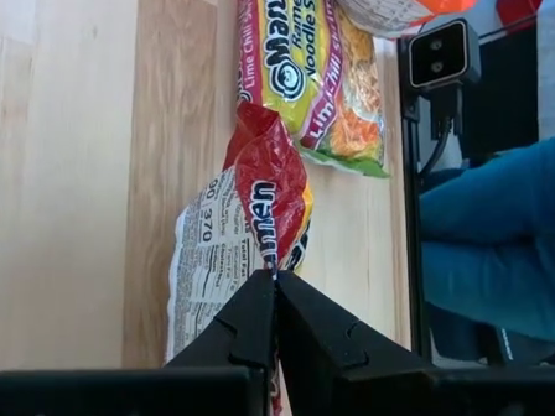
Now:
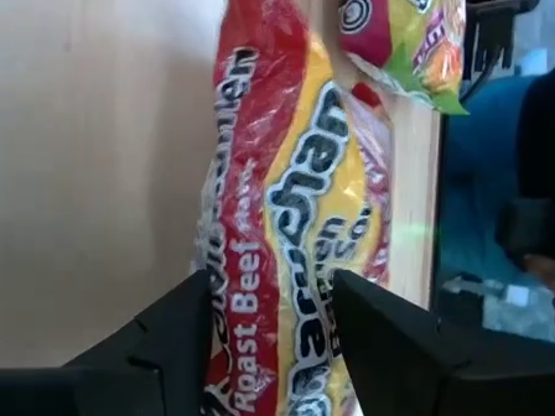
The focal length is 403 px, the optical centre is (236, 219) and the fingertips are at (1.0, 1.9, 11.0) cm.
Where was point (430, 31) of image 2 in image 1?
[317, 113]
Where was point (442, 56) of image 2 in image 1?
[343, 131]
